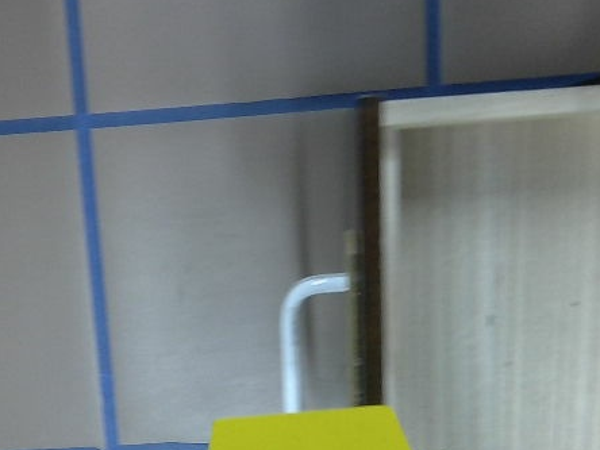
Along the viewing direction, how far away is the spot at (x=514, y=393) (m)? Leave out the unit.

0.342

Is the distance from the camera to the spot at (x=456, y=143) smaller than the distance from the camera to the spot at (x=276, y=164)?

Yes.

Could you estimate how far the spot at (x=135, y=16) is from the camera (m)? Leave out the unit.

0.426

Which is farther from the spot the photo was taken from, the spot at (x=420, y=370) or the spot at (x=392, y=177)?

spot at (x=420, y=370)

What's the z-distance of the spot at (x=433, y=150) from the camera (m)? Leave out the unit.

0.321

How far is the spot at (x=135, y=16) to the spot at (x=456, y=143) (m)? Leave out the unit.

0.238

